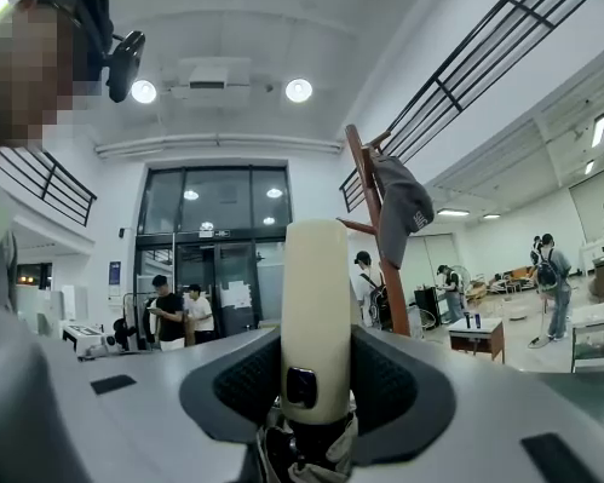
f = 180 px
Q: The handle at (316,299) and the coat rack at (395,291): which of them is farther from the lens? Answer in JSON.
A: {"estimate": "coat rack"}
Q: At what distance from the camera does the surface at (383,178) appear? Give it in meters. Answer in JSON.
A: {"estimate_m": 0.324}
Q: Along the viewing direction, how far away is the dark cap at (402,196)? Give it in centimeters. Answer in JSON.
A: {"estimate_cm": 30.4}
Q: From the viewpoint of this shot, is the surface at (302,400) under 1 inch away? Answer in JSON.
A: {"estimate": false}
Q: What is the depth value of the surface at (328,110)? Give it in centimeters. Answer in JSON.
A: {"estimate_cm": 370.5}
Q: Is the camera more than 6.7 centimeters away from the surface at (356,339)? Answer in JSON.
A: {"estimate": true}
